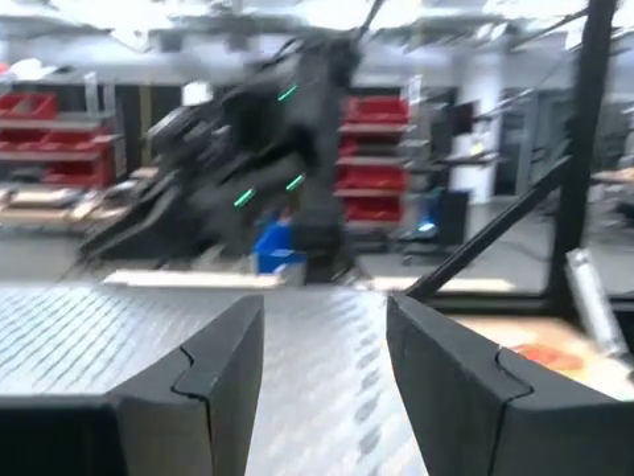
The distance between the lens and point (x=198, y=33) is 14.8 feet.
Between point (x=231, y=339) and point (x=490, y=23), the lens is nearest to point (x=231, y=339).
From the lens, point (x=128, y=132) is about 14.2 feet away.
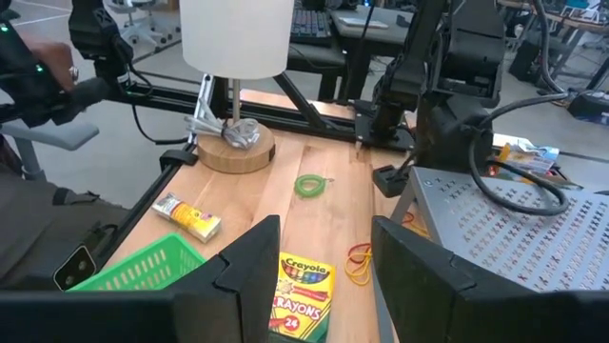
The distance between the lens and point (x=207, y=181) is 1.7 feet.
Between point (x=384, y=154) and point (x=535, y=119), the lens is nearest to point (x=384, y=154).
From the lens, point (x=517, y=278) is about 0.7 feet away.
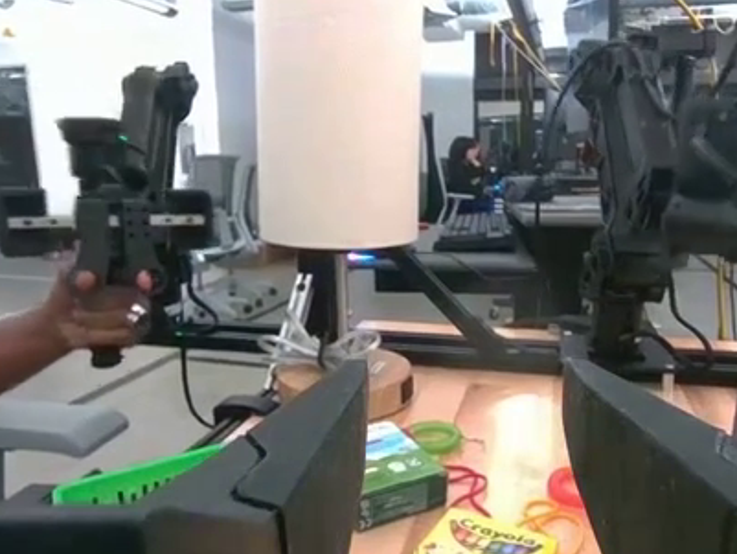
The distance between the lens and point (x=629, y=107) is 2.0 feet.
Between point (x=412, y=400) and point (x=201, y=32), the lens is nearest to point (x=412, y=400).
From the lens, point (x=504, y=448) is about 1.7 feet away.
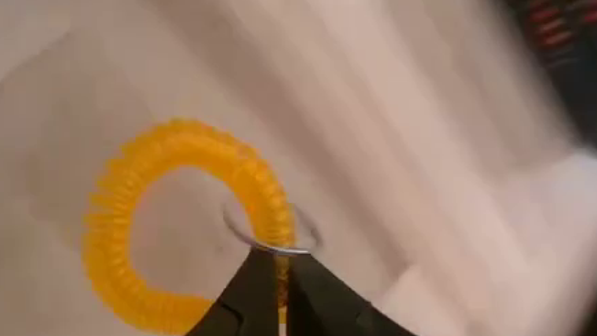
The distance between the lens and point (x=255, y=19) is 0.5 feet.
From the lens, point (x=47, y=228) is about 0.4 feet away.
